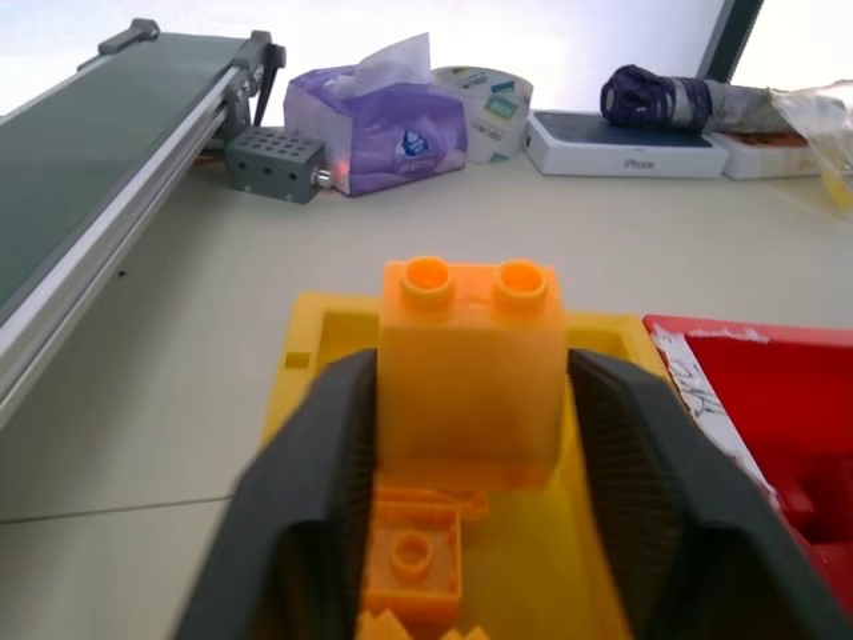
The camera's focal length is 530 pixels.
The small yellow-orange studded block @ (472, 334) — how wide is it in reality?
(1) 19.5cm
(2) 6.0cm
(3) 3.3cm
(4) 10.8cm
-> 3
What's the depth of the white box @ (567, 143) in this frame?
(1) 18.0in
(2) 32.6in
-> 1
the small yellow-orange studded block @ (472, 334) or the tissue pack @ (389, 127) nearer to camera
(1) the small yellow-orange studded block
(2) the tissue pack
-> 1
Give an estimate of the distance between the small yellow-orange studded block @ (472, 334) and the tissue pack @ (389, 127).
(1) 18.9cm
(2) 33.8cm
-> 2
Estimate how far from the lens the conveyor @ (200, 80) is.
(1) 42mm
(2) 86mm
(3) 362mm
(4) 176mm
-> 3
